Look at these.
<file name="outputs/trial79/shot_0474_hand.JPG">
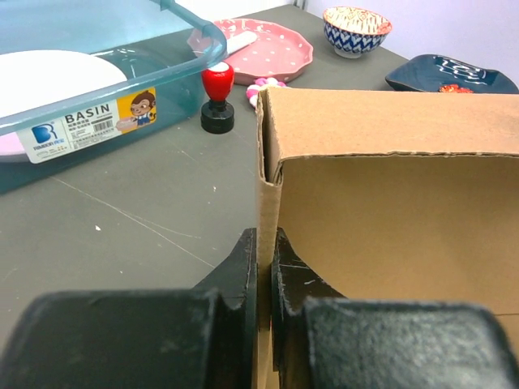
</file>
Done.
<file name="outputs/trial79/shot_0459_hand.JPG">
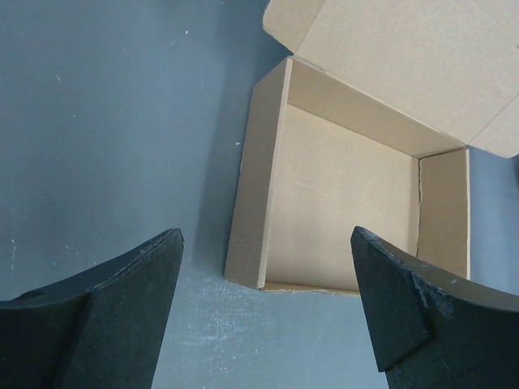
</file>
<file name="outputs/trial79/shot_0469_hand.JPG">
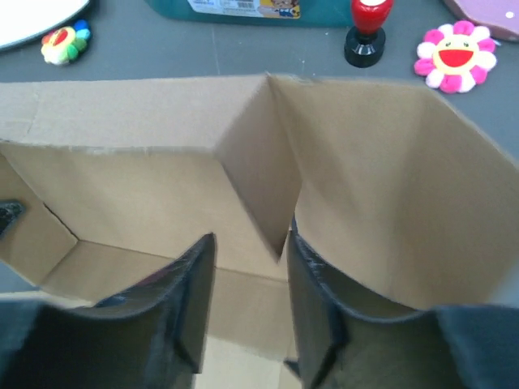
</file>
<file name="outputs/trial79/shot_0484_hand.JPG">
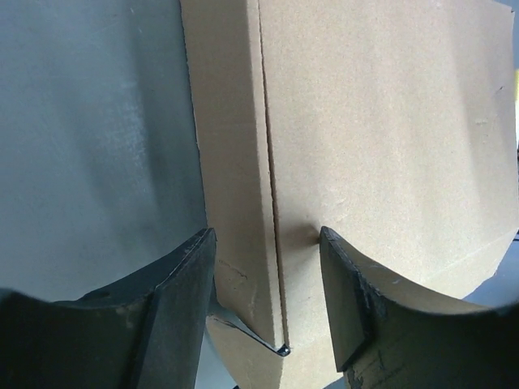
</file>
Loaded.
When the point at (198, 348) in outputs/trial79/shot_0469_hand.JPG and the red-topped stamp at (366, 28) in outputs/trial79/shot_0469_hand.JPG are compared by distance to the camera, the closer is the point at (198, 348) in outputs/trial79/shot_0469_hand.JPG.
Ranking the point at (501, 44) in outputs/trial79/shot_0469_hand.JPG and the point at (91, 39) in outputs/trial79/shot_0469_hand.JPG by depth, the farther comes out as the point at (91, 39) in outputs/trial79/shot_0469_hand.JPG.
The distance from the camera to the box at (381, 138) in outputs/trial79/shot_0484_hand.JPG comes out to 7 inches.
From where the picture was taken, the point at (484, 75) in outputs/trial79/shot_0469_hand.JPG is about 12 inches away.
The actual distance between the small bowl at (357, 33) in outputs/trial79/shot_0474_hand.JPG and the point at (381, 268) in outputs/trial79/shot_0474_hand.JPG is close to 17 inches.
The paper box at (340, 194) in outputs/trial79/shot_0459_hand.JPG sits 13 inches from the camera.
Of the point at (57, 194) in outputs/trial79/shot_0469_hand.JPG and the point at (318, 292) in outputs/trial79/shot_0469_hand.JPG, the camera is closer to the point at (318, 292) in outputs/trial79/shot_0469_hand.JPG.
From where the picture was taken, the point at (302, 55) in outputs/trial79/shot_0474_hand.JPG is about 20 inches away.
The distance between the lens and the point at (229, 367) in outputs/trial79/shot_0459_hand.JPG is 10 inches.
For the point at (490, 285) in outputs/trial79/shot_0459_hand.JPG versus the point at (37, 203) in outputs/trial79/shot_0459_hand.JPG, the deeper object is the point at (490, 285) in outputs/trial79/shot_0459_hand.JPG.
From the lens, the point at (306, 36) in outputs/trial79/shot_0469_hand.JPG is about 14 inches away.
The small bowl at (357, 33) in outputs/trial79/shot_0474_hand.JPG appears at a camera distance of 19 inches.
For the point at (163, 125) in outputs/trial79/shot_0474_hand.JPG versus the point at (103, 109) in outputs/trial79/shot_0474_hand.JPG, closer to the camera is the point at (103, 109) in outputs/trial79/shot_0474_hand.JPG.
